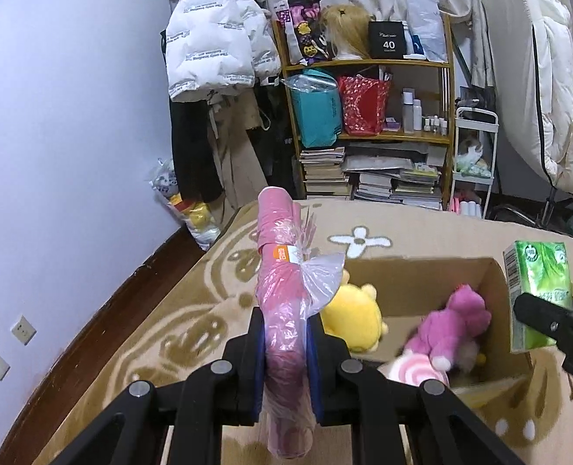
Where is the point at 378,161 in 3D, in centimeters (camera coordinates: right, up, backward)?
(40.3, 31.5, -110.5)

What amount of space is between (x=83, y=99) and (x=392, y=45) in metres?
1.206

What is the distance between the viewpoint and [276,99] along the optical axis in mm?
1161

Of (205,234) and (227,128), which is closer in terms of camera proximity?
(227,128)

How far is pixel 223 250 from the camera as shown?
0.552 metres

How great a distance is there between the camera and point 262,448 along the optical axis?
218 millimetres

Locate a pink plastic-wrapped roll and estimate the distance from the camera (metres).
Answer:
(279, 284), 0.117 metres

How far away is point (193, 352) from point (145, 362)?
0.264 ft

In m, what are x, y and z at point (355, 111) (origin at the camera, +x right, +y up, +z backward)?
(0.276, 0.491, -0.988)

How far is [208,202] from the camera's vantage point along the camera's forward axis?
3.759 ft

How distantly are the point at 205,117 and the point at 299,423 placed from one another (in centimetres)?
107.3

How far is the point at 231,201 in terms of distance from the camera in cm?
121.4

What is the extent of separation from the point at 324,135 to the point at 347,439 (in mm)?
1039

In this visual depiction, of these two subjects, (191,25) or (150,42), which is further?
(150,42)

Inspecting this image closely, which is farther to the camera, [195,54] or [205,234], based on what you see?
[205,234]

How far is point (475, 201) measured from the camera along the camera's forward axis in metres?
1.067

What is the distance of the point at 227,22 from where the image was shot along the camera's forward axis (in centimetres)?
67.7

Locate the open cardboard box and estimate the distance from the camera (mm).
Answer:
(494, 276), 229 mm

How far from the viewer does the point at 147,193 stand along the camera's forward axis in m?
1.102
